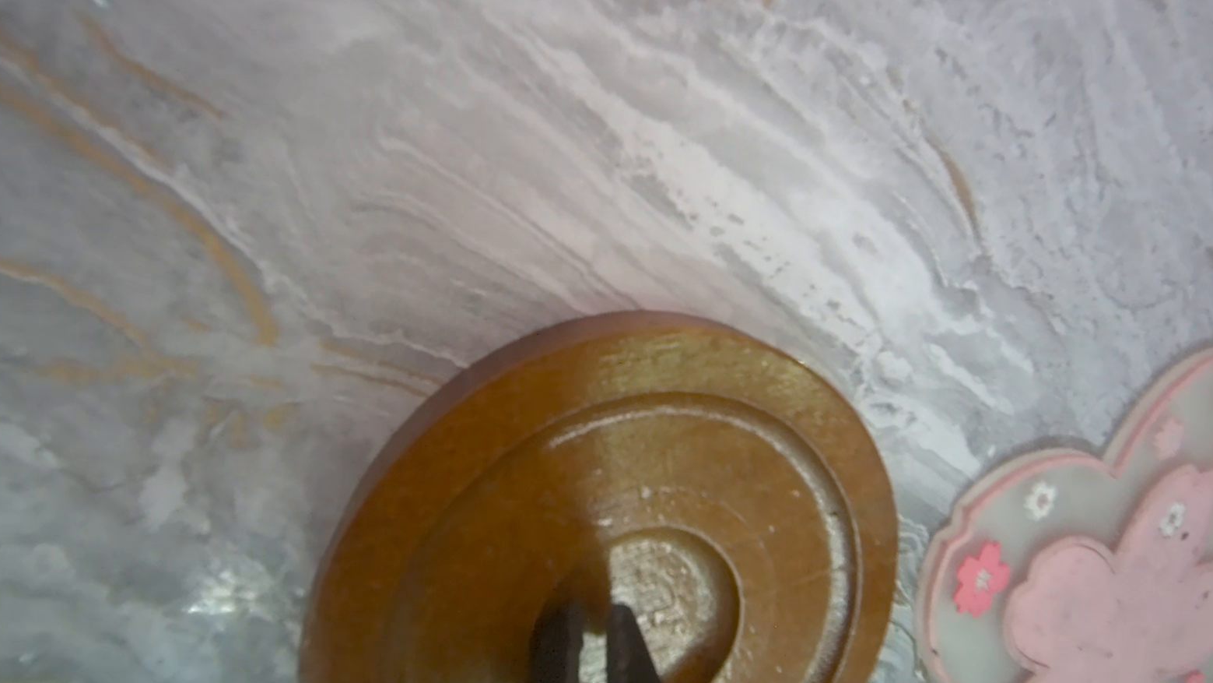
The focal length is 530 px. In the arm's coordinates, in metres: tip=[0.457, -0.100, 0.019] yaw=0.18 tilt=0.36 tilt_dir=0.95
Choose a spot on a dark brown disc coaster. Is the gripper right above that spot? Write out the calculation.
Dark brown disc coaster: at (741, 441)
Going straight down, the gripper lands at: (579, 609)
Error right in the image ≈ 0.026 m
Error up in the image ≈ 0.033 m
Image right, in the arm's axes = (cos(yaw), sin(yaw)) = (cos(0.18), sin(0.18)) = (0.984, 0.179)
Image up, in the arm's axes = (-sin(yaw), cos(yaw)) = (-0.179, 0.984)
Move = error right × image right + error up × image up = 0.026 × (0.984, 0.179) + 0.033 × (-0.179, 0.984) = (0.020, 0.037) m
Target = tip + move = (0.457, -0.100) + (0.020, 0.037) = (0.477, -0.063) m
Length of the move = √(0.020² + 0.037²) = 0.042 m
Lined up (within 0.02 m)? 0.042 ≥ 0.02, so no
